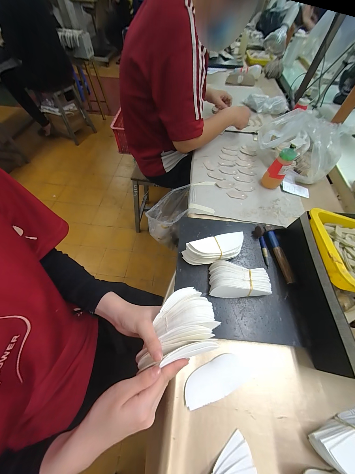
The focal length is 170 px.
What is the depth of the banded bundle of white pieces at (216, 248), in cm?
41.7
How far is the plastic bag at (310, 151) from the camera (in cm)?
64.0
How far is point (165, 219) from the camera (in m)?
0.639
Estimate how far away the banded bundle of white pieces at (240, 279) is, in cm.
38.8
